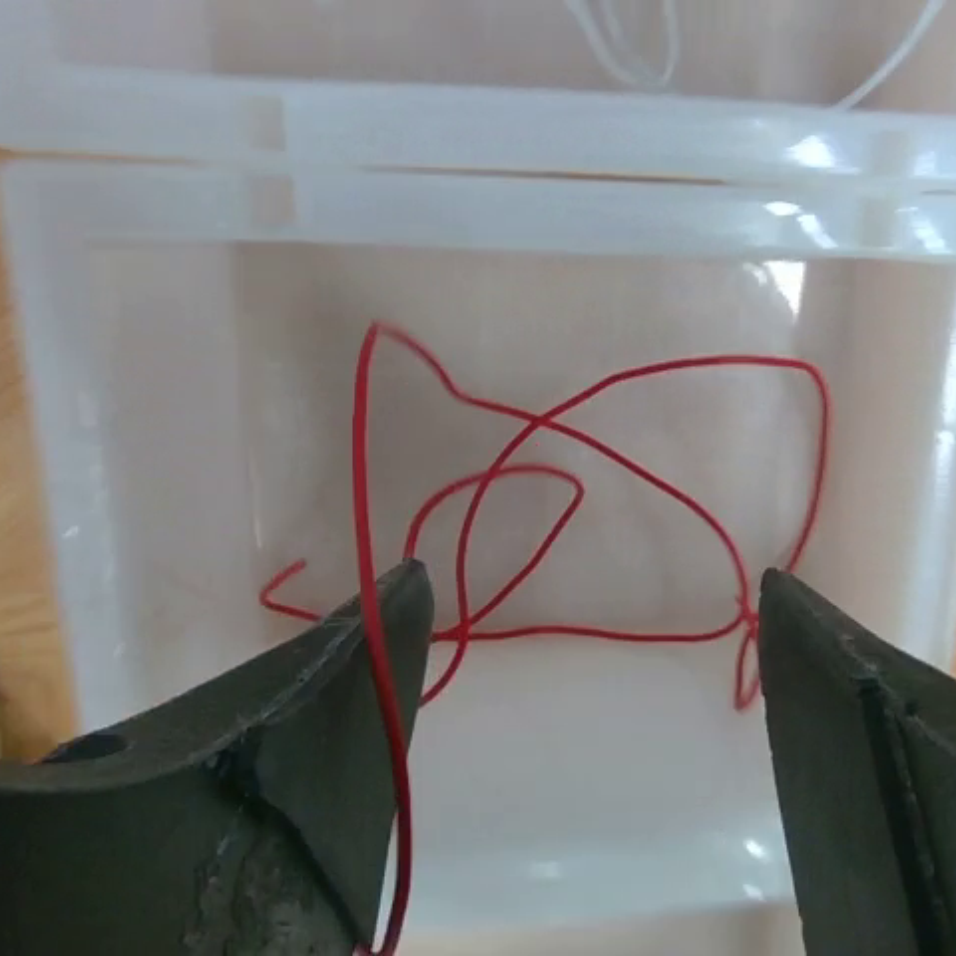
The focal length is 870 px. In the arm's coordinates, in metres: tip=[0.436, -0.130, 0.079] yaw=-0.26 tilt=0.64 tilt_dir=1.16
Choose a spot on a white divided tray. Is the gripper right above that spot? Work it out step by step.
White divided tray: pixel (212, 492)
Going straight down, the gripper lands at: (559, 483)
Error right in the picture ~ -0.072 m
Error up in the picture ~ 0.009 m
Picture right, in the arm's axes = (cos(yaw), sin(yaw)) = (cos(-0.26), sin(-0.26)) = (0.966, -0.257)
Picture up, in the arm's axes = (-sin(yaw), cos(yaw)) = (0.257, 0.966)
Move = error right * picture right + error up * picture up = -0.072 * (0.966, -0.257) + 0.009 * (0.257, 0.966) = (-0.067, 0.027) m
New position = tip + move = (0.436, -0.130) + (-0.067, 0.027) = (0.369, -0.103) m
Length of the move = sqrt((-0.067)**2 + 0.027**2) = 0.072 m
Lined up (within 0.02 m)? 0.072 >= 0.02, so no
